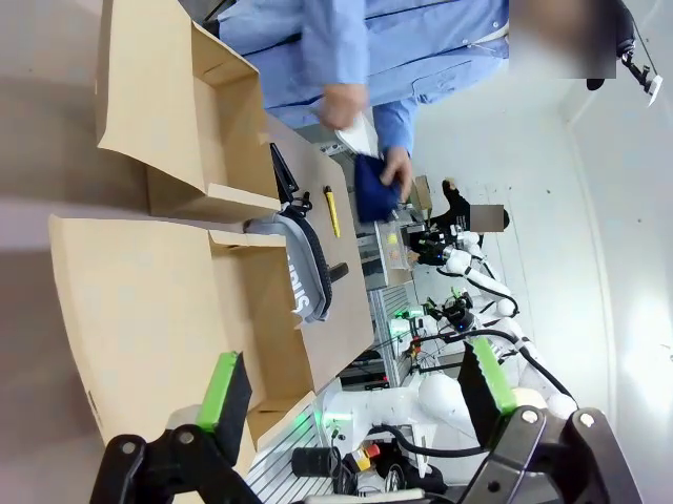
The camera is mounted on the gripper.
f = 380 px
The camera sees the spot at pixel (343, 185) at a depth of 121.5 cm.
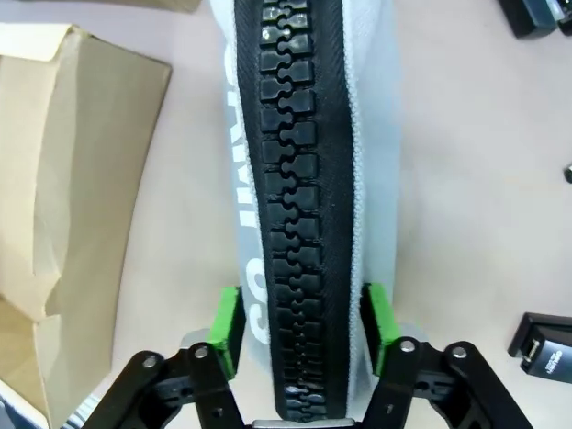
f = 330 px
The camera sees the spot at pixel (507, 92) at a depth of 15.1 cm.
